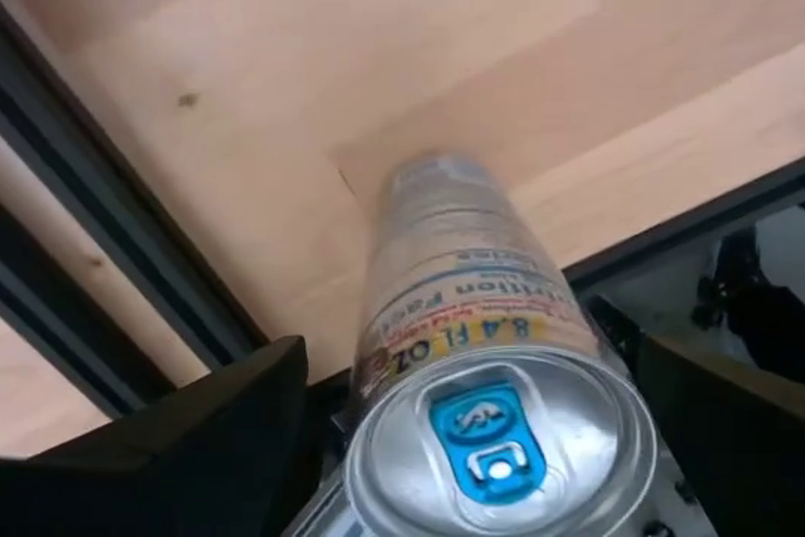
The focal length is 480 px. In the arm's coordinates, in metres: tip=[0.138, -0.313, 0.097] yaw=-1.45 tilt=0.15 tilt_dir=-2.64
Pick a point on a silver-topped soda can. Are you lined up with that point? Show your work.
Silver-topped soda can: pixel (503, 448)
Going straight down, the gripper lands at: (470, 356)
Offset right in the picture ≈ 0.002 m
Offset up in the picture ≈ 0.005 m, ignoring height (the point only appears below the landing spot because of the viewpoint)
Picture right, in the arm's axes = (cos(yaw), sin(yaw)) = (cos(-1.45), sin(-1.45)) = (0.121, -0.993)
Picture up, in the arm's axes = (-sin(yaw), cos(yaw)) = (0.993, 0.121)
Move = offset right × picture right + offset up × picture up = 0.002 × (0.121, -0.993) + 0.005 × (0.993, 0.121) = (0.005, -0.001) m
Goal = tip + move = (0.138, -0.313) + (0.005, -0.001) = (0.143, -0.314) m
Distance to move = √(0.005² + (-0.001)²) = 0.005 m
Lined up (within 0.02 m)? 0.005 < 0.02, so yes
